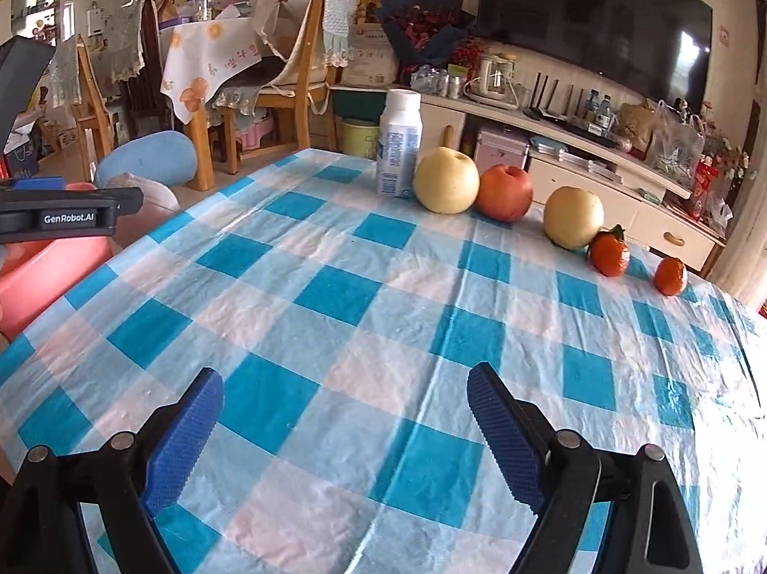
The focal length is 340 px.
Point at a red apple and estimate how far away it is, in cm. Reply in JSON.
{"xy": [503, 193], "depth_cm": 35.8}
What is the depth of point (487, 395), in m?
0.096
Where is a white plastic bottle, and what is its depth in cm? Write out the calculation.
Location: (400, 149)
Endpoints: (378, 141), (420, 145)
Span in the image = sqrt((420 - 378)**2 + (145 - 141)**2) = 42 px
True span ~ 4.9 cm
Depth = focal length * true span / span in the image = 340 * 4.9 / 42 = 39.7 cm
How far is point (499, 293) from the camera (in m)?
0.284
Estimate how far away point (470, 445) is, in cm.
17.5
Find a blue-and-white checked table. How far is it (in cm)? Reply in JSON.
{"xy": [350, 304], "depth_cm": 26.5}
